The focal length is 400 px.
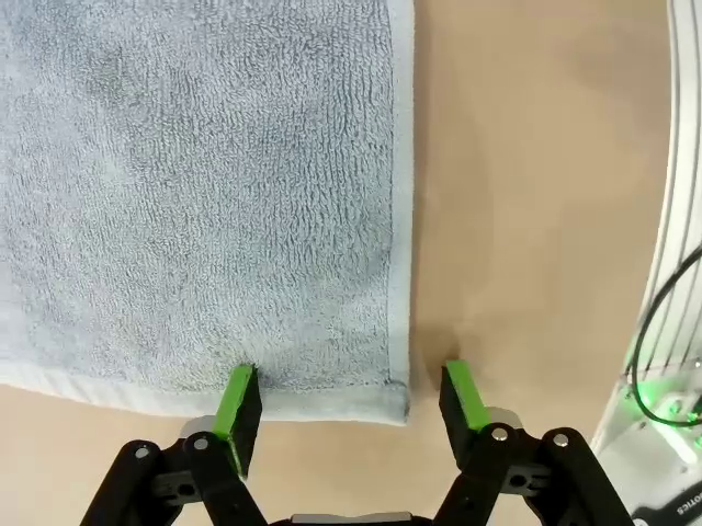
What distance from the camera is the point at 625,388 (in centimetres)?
31.6

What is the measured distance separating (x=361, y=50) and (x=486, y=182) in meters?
0.056

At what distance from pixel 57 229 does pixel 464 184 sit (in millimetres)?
153

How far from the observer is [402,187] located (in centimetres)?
12.1

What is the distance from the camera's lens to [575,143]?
4.45 inches

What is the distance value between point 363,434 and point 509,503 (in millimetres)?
108

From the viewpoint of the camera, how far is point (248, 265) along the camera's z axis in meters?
0.132

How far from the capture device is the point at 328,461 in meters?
0.169

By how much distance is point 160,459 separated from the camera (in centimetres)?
9.1

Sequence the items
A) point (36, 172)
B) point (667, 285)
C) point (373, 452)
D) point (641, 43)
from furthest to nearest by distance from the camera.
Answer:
point (667, 285) → point (373, 452) → point (36, 172) → point (641, 43)

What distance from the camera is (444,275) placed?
132mm

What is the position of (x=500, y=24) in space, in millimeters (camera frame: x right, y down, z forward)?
(47, -75, 100)

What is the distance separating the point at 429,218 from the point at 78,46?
0.139 m

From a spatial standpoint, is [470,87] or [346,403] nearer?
[470,87]

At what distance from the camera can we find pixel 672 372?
31.5cm

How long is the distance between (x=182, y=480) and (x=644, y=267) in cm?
17.7

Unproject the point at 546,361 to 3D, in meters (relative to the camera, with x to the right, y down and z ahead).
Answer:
(0.081, 0.037, 0.146)

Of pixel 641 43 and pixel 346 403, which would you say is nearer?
pixel 641 43

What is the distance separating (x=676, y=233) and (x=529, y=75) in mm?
279

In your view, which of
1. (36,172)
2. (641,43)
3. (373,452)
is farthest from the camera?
(373,452)

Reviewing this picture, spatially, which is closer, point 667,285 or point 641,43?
point 641,43

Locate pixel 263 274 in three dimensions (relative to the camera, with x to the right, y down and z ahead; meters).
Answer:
(-0.029, 0.002, 0.133)

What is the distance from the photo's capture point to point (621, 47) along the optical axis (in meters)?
0.098
